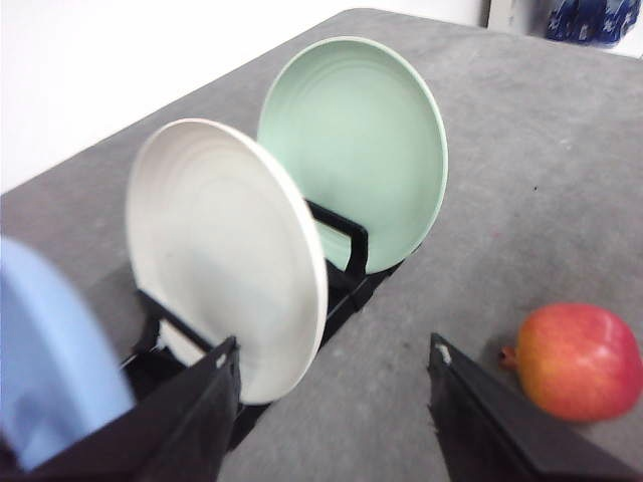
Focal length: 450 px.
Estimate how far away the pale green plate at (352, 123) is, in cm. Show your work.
Real size ≈ 19.3 cm
Edge pixels: (296, 56), (433, 221)
Apparent size = √((433 − 296)² + (221 − 56)²) = 214 px
Distance = focal length × real size ÷ apparent size = 450 × 19.3 ÷ 214 = 40.6 cm
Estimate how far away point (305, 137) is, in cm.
44.6
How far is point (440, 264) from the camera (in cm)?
44.7
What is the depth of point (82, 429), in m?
0.189
